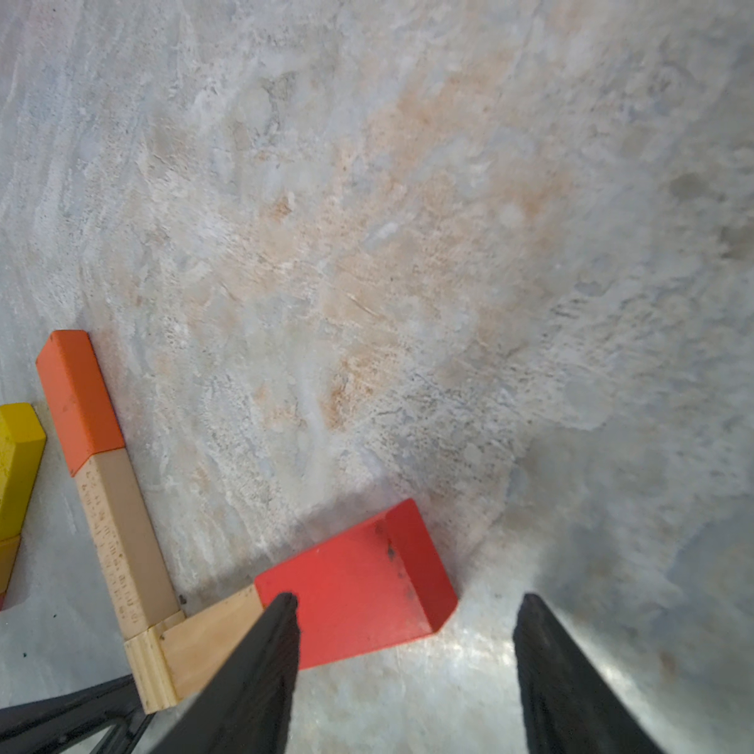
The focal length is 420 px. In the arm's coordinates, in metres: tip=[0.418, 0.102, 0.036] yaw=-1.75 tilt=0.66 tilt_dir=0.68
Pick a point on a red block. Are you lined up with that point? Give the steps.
Red block: at (357, 587)
Spot straight below the gripper: (438, 591)
Offset right in the picture ≈ -0.022 m
Offset up in the picture ≈ -0.003 m
Picture right, in the arm's axes = (cos(yaw), sin(yaw)) = (cos(-1.75), sin(-1.75)) = (-0.178, -0.984)
Picture up, in the arm's axes = (-sin(yaw), cos(yaw)) = (0.984, -0.178)
Move = offset right * picture right + offset up * picture up = -0.022 * (-0.178, -0.984) + (-0.003) * (0.984, -0.178) = (0.001, 0.022) m
New position = tip + move = (0.418, 0.102) + (0.001, 0.022) = (0.419, 0.124) m
Length of the move = sqrt(0.001^2 + 0.022^2) = 0.022 m
Lined up (within 0.02 m)? 0.022 >= 0.02, so no
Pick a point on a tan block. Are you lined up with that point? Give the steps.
Tan block: at (209, 636)
Spot straight below the gripper: (438, 591)
Offset right in the picture ≈ -0.093 m
Offset up in the picture ≈ -0.041 m
Picture right, in the arm's axes = (cos(yaw), sin(yaw)) = (cos(-1.75), sin(-1.75)) = (-0.178, -0.984)
Picture up, in the arm's axes = (-sin(yaw), cos(yaw)) = (0.984, -0.178)
Move = offset right * picture right + offset up * picture up = -0.093 * (-0.178, -0.984) + (-0.041) * (0.984, -0.178) = (-0.024, 0.099) m
New position = tip + move = (0.418, 0.102) + (-0.024, 0.099) = (0.394, 0.201) m
Length of the move = sqrt((-0.024)^2 + 0.099^2) = 0.102 m
Lined up (within 0.02 m)? 0.102 >= 0.02, so no
